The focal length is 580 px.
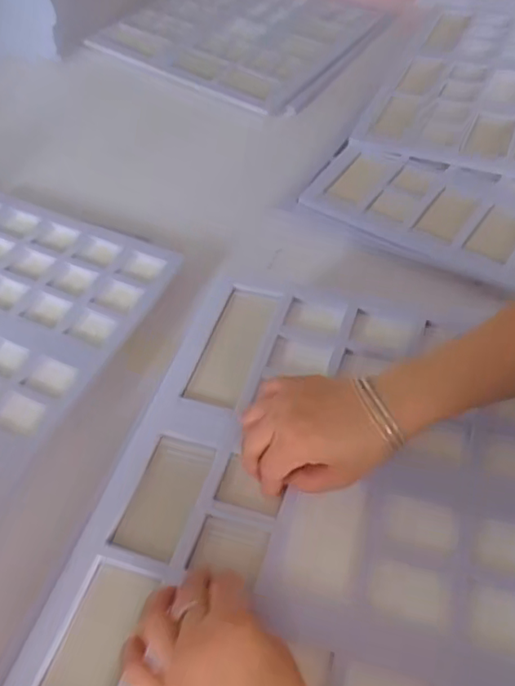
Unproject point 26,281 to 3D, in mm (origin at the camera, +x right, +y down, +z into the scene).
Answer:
(-275, -73, 703)

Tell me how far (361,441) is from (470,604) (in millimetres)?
137

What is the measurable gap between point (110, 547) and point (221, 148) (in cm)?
74.9

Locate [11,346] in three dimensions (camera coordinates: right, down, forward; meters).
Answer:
(-0.270, 0.004, 0.647)

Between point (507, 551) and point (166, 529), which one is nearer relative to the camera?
point (507, 551)

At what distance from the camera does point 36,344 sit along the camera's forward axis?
2.115 ft

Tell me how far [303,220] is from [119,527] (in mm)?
447

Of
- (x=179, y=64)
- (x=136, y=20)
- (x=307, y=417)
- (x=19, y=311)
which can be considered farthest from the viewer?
(x=136, y=20)

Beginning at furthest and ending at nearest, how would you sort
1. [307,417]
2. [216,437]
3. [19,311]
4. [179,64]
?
[179,64] → [19,311] → [216,437] → [307,417]

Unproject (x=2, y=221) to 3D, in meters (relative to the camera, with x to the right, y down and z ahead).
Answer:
(-0.335, -0.159, 0.778)

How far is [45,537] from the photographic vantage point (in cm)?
52.9

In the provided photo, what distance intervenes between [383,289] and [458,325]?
7.41 inches

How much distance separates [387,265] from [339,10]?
0.63 m

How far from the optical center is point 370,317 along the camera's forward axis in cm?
55.2

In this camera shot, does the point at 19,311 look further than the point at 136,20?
No

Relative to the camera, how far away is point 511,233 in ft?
2.21

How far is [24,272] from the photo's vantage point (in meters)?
0.71

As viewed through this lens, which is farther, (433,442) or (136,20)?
(136,20)

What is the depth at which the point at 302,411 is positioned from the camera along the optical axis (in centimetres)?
39.3

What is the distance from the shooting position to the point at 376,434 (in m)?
0.39

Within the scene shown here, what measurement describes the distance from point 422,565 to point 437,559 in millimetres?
12

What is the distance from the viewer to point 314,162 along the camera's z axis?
955 mm

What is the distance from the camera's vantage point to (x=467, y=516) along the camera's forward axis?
0.42 m
